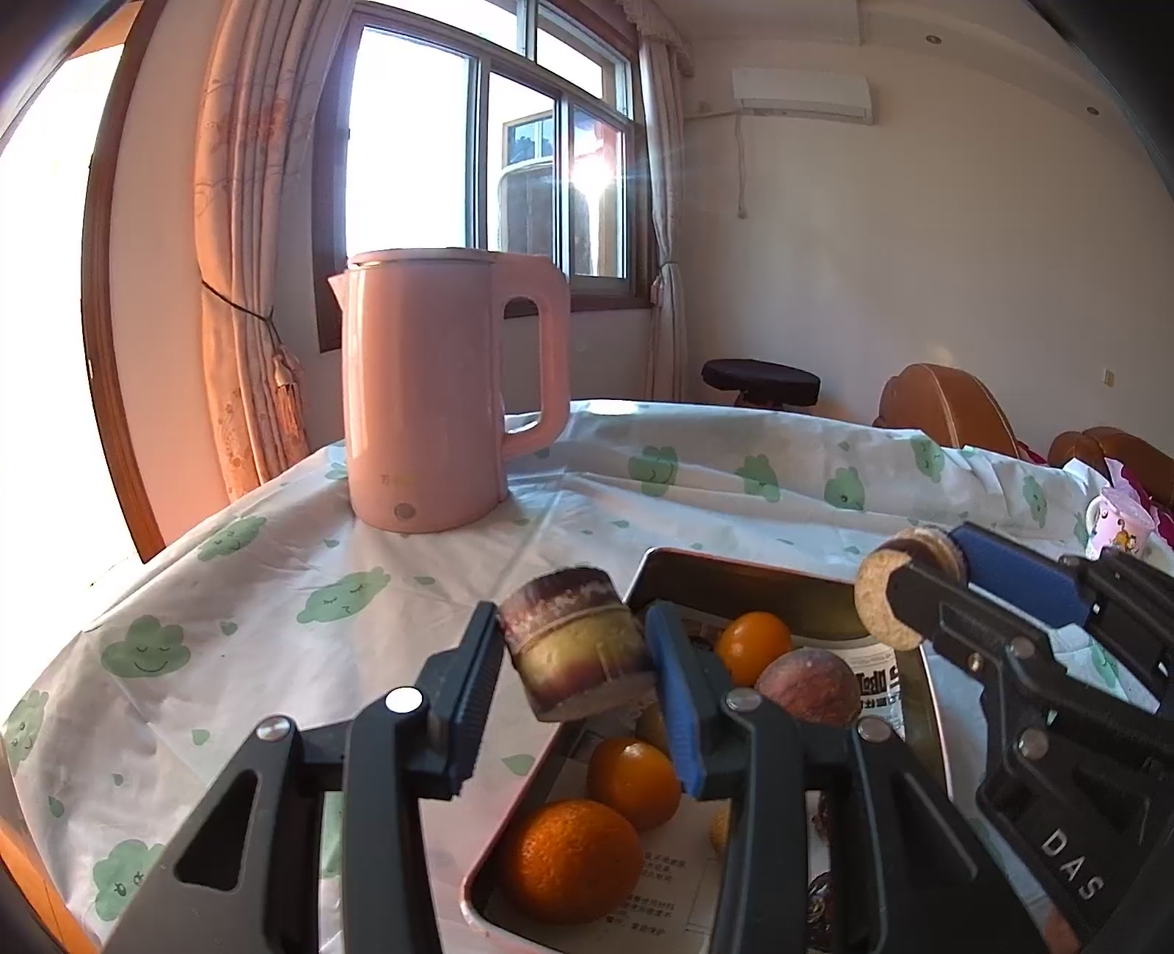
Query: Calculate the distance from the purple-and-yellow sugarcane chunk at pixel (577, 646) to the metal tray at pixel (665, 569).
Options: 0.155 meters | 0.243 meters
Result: 0.155 meters
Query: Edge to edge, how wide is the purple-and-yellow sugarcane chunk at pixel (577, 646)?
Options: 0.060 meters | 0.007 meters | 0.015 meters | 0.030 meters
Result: 0.030 meters
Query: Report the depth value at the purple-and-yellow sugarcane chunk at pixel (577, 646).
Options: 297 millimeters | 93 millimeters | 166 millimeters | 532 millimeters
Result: 93 millimeters
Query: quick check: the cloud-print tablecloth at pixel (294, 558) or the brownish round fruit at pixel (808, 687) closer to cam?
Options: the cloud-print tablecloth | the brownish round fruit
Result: the brownish round fruit
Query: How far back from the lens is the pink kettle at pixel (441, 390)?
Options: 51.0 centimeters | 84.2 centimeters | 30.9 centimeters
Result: 30.9 centimeters
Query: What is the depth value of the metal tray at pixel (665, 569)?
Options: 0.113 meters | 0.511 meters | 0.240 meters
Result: 0.240 meters
